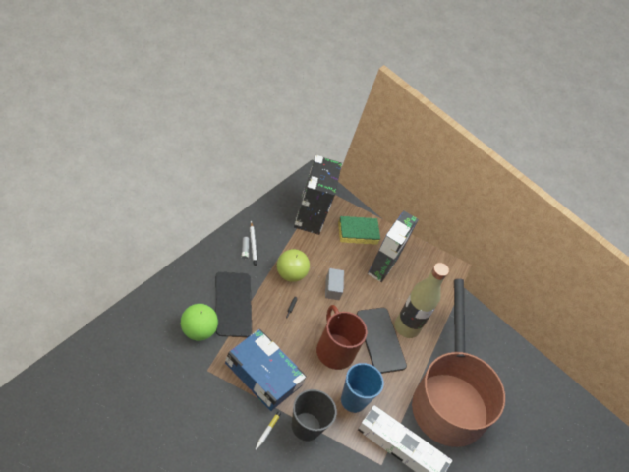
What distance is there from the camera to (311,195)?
2062mm

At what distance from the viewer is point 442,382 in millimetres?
2009

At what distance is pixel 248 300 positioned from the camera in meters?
2.016

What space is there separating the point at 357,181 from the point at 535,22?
2.142 metres

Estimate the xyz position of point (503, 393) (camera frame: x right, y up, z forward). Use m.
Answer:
(0.384, -0.320, 1.917)

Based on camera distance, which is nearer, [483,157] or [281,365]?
[281,365]

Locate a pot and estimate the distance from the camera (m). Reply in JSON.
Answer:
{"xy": [458, 390], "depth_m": 2.005}

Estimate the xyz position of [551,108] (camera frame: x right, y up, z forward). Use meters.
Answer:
(1.004, 0.538, 3.997)

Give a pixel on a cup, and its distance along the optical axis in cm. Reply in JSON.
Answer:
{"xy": [363, 385], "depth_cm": 193.6}

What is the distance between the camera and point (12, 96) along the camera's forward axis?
11.152 ft

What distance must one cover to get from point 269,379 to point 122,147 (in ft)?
5.647

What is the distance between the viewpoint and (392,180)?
8.042ft

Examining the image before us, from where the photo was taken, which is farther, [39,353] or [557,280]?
[39,353]

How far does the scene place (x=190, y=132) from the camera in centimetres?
348.6

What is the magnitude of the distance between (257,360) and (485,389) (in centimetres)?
48.7

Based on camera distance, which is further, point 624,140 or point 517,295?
point 624,140

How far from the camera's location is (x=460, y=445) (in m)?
1.928

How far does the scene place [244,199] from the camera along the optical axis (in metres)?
3.361

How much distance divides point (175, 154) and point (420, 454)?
1849 millimetres
